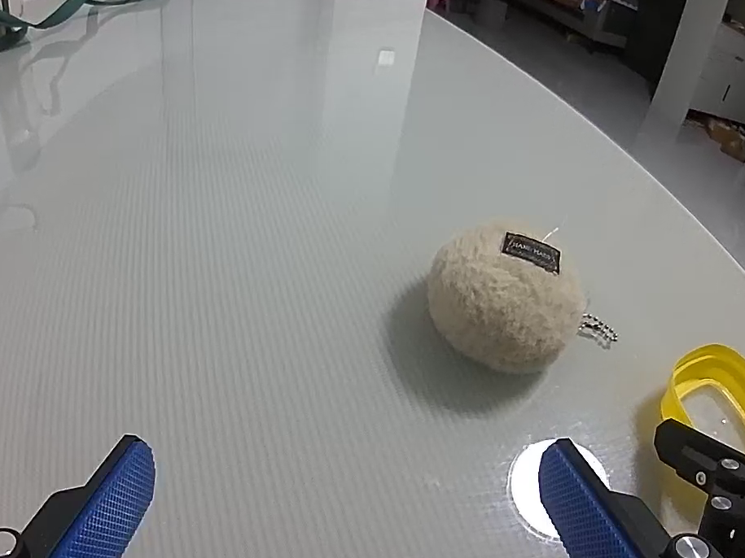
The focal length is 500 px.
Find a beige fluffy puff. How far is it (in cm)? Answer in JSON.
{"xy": [498, 307], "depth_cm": 17.5}
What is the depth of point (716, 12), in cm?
220.7
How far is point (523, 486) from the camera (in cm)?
16.5
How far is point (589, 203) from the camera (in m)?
0.308
